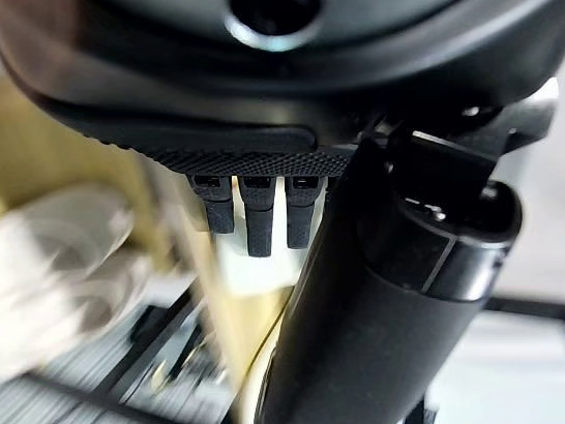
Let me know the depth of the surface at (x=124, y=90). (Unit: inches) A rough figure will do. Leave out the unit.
2
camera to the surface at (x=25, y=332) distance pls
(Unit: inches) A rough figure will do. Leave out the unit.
15
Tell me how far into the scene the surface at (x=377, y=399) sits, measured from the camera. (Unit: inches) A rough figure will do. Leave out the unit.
3
